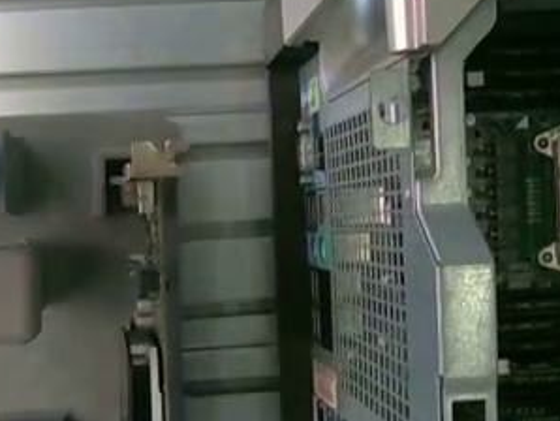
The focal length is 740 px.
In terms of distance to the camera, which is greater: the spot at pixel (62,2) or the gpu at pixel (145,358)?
The spot at pixel (62,2)
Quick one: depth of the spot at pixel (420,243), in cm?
~23 centimetres
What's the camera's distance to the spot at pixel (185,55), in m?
~0.37 metres
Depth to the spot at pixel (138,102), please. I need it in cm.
~37 centimetres
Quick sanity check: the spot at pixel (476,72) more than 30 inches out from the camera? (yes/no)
No
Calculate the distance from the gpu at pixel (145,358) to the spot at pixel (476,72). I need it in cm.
~20 centimetres
